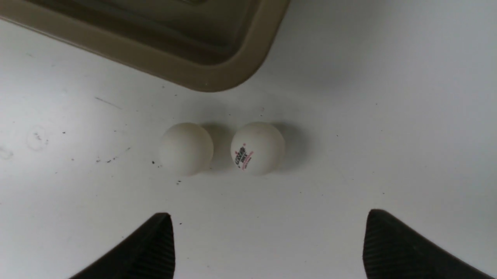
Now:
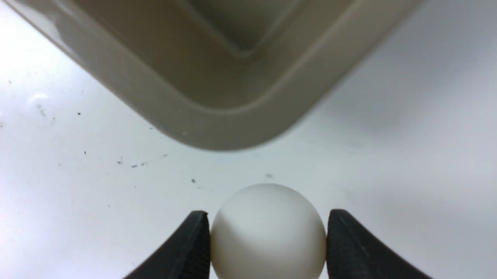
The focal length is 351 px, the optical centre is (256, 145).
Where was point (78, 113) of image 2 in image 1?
[63, 132]
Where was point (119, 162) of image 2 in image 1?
[97, 160]
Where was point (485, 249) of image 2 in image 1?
[383, 166]
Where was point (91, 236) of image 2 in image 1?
[89, 222]
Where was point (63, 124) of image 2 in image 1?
[54, 142]
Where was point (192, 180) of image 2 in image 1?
[153, 162]
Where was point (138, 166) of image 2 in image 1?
[111, 160]
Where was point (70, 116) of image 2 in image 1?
[58, 136]
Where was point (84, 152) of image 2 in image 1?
[72, 159]
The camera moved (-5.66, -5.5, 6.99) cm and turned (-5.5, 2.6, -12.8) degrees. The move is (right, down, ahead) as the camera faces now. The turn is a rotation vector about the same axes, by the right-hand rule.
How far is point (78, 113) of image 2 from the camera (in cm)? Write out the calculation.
Match in image 1: (63, 132)
Lens distortion: small
Without the rotation = (63, 132) rotated by (5.5, -2.6, 12.8) degrees = (51, 51)
Disparity in y = 51 - 113 = -62 px
Pixels from centre = 51 - 145 = -94 px
Depth = (focal length · move down - pixels from centre · move ahead) / disparity = (351 · (-5.5) - (-94) · 6.99) / (-62) = (-1930.5 - (-657.06)) / (-62) = -1273.44 / (-62) = 20.5 cm
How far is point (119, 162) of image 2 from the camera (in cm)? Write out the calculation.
Match in image 1: (97, 160)
Lens distortion: small
Without the rotation = (97, 160) rotated by (5.5, -2.6, 12.8) degrees = (81, 88)
Disparity in y = 88 - 162 = -74 px
Pixels from centre = 88 - 145 = -57 px
Depth = (focal length · move down - pixels from centre · move ahead) / disparity = (351 · (-5.5) - (-57) · 6.99) / (-74) = (-1930.5 - (-398.43)) / (-74) = -1532.07 / (-74) = 20.7 cm
